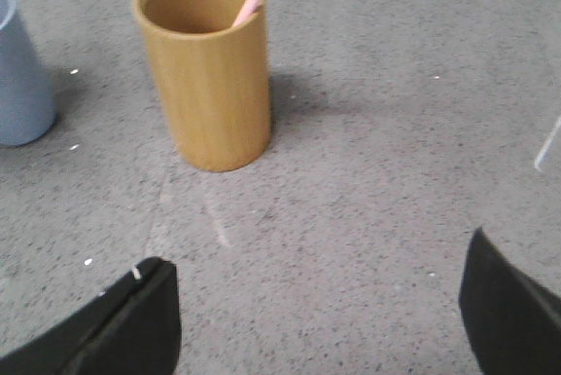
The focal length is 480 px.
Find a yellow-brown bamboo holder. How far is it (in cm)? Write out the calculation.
Pixel: (208, 64)
Edges: (154, 82), (265, 48)
Apparent size = √((265 − 154)² + (82 − 48)²) = 116 px
True size ≈ 7.7 cm
Distance = focal length × true size ÷ apparent size = 480 × 7.7 ÷ 116 = 31.9 cm
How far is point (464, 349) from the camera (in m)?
0.298
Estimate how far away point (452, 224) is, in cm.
35.1
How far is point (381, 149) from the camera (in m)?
0.395
